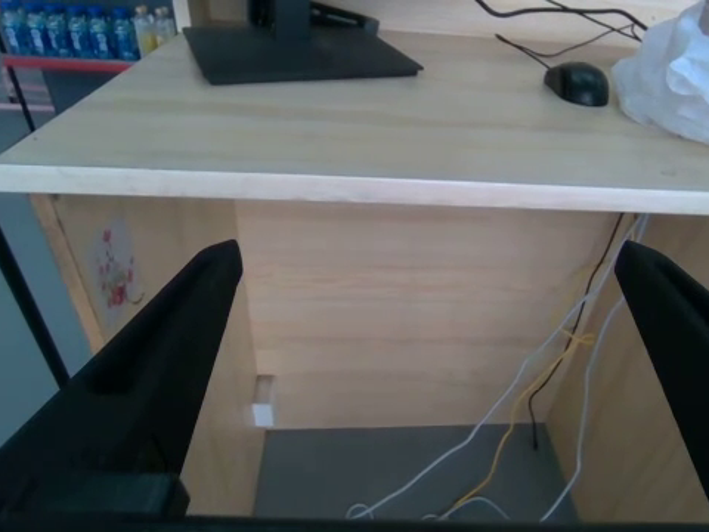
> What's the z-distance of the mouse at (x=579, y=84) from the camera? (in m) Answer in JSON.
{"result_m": 0.478}
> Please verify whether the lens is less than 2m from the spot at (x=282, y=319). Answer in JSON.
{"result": true}
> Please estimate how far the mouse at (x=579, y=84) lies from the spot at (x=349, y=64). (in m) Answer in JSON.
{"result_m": 0.238}
